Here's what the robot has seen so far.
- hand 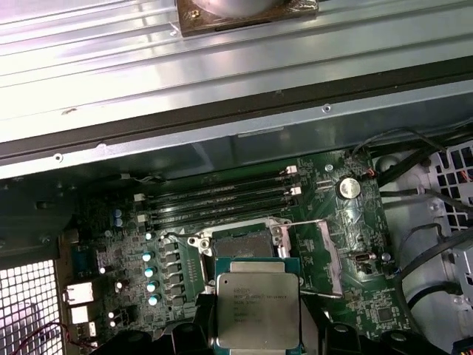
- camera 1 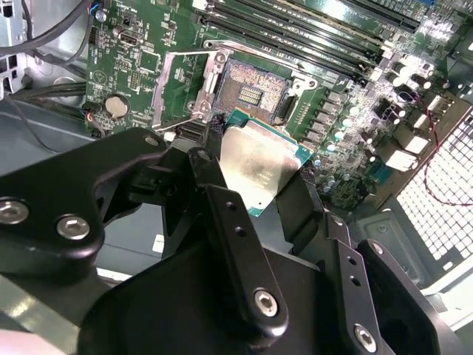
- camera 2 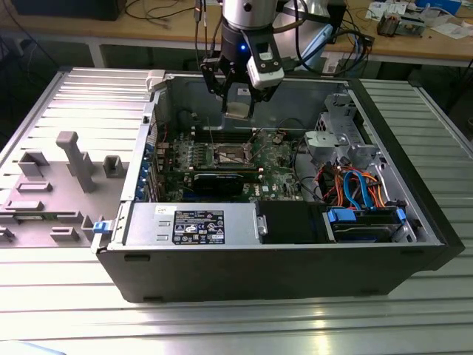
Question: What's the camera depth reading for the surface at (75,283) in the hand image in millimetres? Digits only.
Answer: 260

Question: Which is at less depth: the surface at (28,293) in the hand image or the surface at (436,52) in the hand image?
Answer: surface at (28,293) in the hand image

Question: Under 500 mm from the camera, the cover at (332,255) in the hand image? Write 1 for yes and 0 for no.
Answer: 1

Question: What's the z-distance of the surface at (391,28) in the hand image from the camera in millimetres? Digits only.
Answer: 327

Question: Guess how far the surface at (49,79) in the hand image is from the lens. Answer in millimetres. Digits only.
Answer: 337

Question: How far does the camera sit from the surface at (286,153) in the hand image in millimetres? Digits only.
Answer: 273

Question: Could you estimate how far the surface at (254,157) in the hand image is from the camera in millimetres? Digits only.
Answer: 264

